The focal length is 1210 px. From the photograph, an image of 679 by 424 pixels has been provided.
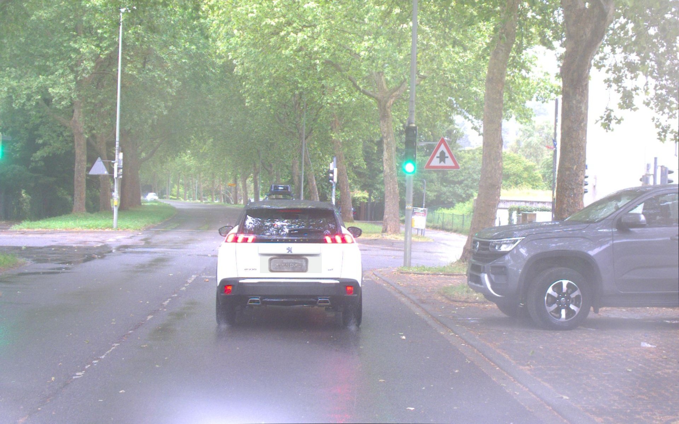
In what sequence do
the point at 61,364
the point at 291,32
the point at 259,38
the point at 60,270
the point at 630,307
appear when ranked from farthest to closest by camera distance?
the point at 291,32
the point at 259,38
the point at 60,270
the point at 630,307
the point at 61,364

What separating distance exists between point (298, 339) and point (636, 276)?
14.0 ft

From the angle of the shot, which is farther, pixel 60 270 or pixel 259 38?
pixel 259 38

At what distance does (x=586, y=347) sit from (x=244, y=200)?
4167 millimetres

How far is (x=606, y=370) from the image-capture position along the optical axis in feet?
37.3

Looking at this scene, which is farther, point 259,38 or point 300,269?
point 259,38

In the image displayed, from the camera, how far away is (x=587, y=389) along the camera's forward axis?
32.6 feet

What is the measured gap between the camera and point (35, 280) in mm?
21658

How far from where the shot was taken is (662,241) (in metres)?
14.7

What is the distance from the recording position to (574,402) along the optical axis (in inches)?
365

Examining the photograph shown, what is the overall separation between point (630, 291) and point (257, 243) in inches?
180

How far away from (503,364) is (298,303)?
125 inches

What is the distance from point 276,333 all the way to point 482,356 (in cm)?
272

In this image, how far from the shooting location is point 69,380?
10.1m

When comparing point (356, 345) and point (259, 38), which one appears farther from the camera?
point (259, 38)

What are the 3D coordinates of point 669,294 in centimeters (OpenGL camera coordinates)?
(404, -105, -1473)

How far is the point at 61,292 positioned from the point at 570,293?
27.5ft

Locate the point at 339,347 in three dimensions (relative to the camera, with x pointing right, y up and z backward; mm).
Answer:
(21, -1559, -13637)

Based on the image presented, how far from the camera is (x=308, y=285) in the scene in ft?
45.2

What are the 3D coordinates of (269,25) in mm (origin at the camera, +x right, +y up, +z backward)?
(-2725, 7276, -48753)

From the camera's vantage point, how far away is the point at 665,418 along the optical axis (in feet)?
28.4

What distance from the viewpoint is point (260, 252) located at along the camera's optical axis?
13.8 m

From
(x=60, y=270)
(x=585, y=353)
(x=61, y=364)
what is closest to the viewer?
(x=61, y=364)
